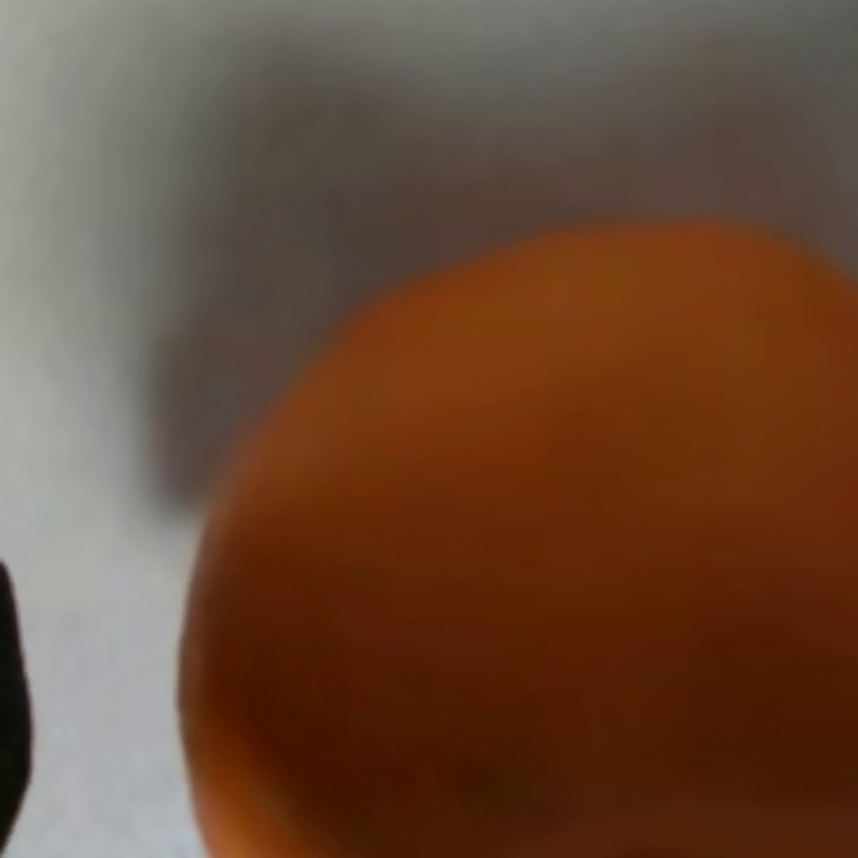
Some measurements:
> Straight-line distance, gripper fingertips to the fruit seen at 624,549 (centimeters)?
2.7 cm
